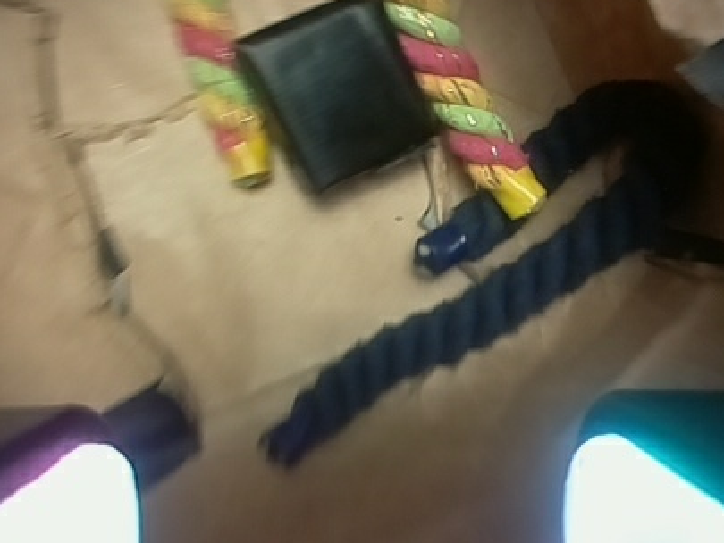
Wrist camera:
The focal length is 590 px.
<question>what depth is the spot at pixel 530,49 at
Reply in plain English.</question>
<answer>It's 190 mm away.</answer>
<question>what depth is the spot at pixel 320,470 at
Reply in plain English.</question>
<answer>It's 190 mm away.</answer>
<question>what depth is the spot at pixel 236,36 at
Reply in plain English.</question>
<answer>It's 175 mm away.</answer>
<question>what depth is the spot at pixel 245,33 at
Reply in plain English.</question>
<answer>It's 176 mm away.</answer>
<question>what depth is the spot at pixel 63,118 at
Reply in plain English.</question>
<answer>It's 172 mm away.</answer>
